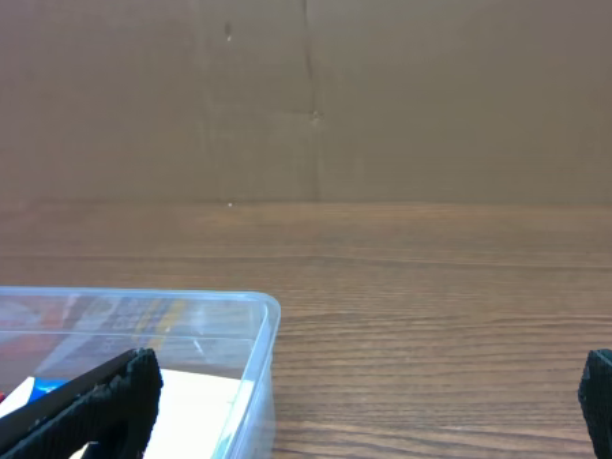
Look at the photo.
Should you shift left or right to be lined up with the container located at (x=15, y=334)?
left

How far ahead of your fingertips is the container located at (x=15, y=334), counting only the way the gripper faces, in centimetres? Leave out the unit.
16.3

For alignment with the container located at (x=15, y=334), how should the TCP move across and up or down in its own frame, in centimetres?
left 23.9; down 12.9

